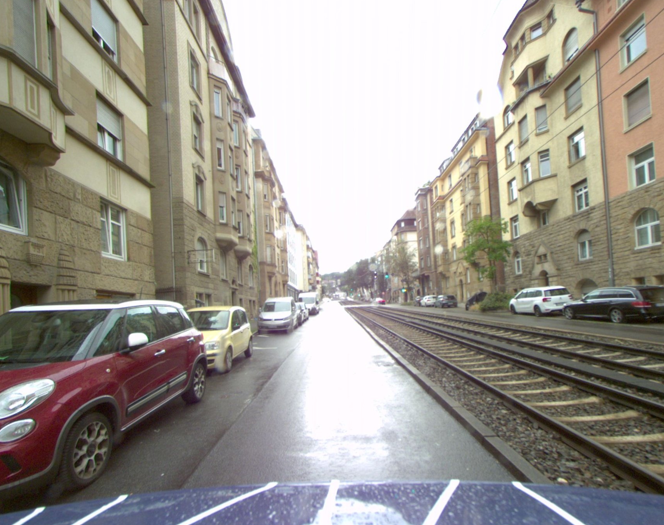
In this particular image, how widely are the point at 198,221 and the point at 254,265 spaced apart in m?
12.0

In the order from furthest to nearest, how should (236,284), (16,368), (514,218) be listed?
(514,218) → (236,284) → (16,368)

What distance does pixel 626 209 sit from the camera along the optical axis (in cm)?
1961

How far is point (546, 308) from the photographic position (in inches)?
746

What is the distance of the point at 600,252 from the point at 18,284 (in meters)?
26.8

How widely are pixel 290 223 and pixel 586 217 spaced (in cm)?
4349

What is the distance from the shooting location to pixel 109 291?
10789mm

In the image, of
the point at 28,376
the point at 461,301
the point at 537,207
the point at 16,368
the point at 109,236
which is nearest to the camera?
the point at 28,376

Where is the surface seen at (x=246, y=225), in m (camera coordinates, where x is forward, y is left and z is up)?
(25.77, 6.10, 2.51)

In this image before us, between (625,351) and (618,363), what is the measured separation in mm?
1111

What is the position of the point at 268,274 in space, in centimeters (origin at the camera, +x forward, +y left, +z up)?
(3667, 656, -137)

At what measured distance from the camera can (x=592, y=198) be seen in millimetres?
22245

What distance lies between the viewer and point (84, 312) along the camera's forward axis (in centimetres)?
965

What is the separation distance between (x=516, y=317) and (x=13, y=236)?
74.8 ft

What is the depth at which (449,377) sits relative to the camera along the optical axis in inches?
280

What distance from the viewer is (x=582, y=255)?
23.4 meters

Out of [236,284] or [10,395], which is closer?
[10,395]

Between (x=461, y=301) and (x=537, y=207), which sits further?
(x=461, y=301)

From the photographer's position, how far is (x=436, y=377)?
6982 millimetres

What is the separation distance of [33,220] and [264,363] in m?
6.34

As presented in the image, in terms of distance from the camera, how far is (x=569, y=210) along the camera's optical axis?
24452mm

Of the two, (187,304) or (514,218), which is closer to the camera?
(187,304)

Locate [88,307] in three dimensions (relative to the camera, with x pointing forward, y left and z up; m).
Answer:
(9.82, 6.74, -1.27)
